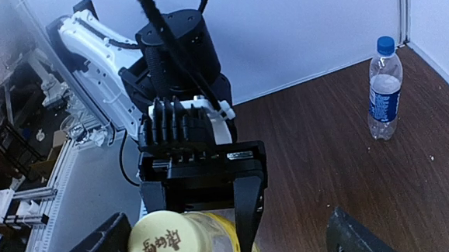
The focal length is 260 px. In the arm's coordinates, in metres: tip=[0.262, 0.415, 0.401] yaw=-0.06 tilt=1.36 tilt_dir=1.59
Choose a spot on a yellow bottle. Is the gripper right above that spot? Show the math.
Yellow bottle: at (170, 243)
Spot straight below the gripper: below the image
Gap right in the image ~ -0.016 m
Gap up in the image ~ -0.010 m (as if seen from straight overhead; perspective puts the point's pixel above the landing spot)
Image right, in the arm's axes = (cos(yaw), sin(yaw)) = (cos(-0.06), sin(-0.06)) = (0.998, -0.060)
Image up, in the arm's axes = (-sin(yaw), cos(yaw)) = (0.060, 0.998)
Move = gap right * image right + gap up * image up = -0.016 * (0.998, -0.060) + (-0.010) * (0.060, 0.998) = (-0.017, -0.009) m
New position = tip + move = (0.262, 0.415) + (-0.017, -0.009) = (0.245, 0.406) m
Distance to move = sqrt((-0.017)**2 + (-0.009)**2) = 0.019 m
Lined up (within 0.02 m)? 0.019 < 0.02, so yes
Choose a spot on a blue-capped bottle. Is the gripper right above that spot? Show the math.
Blue-capped bottle: at (386, 67)
Spot straight below the gripper: below the image
Gap right in the image ~ 0.214 m
Gap up in the image ~ 0.284 m
Image right, in the arm's axes = (cos(yaw), sin(yaw)) = (cos(-0.06), sin(-0.06)) = (0.998, -0.060)
Image up, in the arm's axes = (-sin(yaw), cos(yaw)) = (0.060, 0.998)
Move = gap right * image right + gap up * image up = 0.214 * (0.998, -0.060) + 0.284 * (0.060, 0.998) = (0.231, 0.271) m
New position = tip + move = (0.262, 0.415) + (0.231, 0.271) = (0.493, 0.686) m
Distance to move = sqrt(0.231**2 + 0.271**2) = 0.356 m
Lined up (within 0.02 m)? 0.356 >= 0.02, so no
